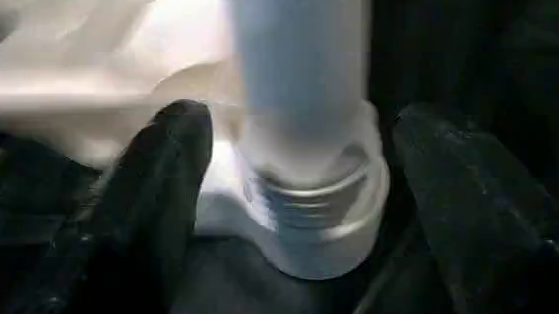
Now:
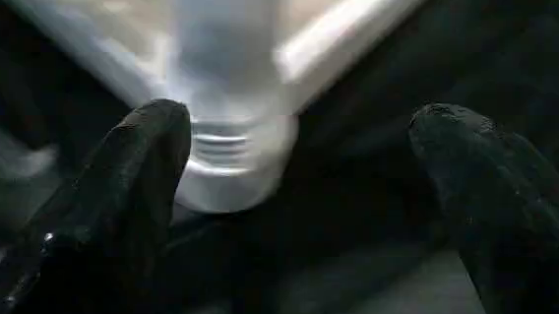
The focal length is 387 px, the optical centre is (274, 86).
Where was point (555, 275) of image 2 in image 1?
on the gripper
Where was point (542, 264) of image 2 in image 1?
on the gripper
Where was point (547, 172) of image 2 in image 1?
on the gripper
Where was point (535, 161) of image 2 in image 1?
on the gripper
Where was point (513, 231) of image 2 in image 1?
on the gripper
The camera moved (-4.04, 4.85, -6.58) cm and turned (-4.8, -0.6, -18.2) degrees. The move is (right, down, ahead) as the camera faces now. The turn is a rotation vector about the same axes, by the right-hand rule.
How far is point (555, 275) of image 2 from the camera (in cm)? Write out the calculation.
In image 1: it moves with the camera, so can't triangulate
Depth by eye ≈ 6.0 cm
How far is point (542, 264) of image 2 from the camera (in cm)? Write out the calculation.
In image 1: it moves with the camera, so can't triangulate
Depth by eye ≈ 6.3 cm
